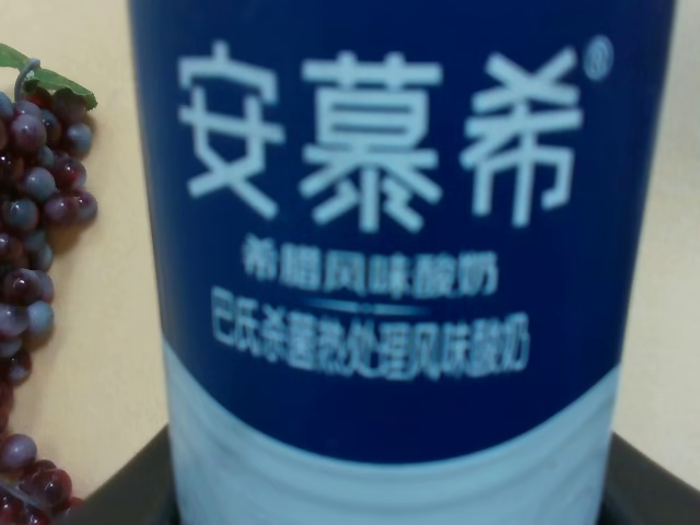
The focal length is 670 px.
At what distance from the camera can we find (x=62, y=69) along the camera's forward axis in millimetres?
425

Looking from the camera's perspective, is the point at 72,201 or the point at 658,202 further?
the point at 72,201

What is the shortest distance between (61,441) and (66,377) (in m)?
0.034

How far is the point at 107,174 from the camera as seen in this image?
40.2 centimetres

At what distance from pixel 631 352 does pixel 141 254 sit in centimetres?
26.8

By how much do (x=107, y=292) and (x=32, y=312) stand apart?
0.040 meters

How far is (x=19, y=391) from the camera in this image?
37.8 centimetres

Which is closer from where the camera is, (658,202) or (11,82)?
(658,202)

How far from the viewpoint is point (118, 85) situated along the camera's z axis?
41.6 centimetres

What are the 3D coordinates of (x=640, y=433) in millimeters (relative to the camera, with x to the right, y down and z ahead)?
(136, 80, 318)

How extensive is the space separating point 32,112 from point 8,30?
12.6 cm

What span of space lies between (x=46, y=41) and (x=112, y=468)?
272mm

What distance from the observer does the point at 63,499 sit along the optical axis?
0.347 metres

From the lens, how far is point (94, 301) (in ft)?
1.258

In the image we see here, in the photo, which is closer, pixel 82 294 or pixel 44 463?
pixel 44 463

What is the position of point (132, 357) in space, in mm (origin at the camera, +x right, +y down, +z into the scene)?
(-122, 51, 371)

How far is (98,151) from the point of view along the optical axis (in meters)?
0.407

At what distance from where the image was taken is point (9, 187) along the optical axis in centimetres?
34.7

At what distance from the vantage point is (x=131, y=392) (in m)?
0.367

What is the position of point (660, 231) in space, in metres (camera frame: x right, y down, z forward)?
(0.154, -0.017, 0.338)

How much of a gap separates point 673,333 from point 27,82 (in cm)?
35.7
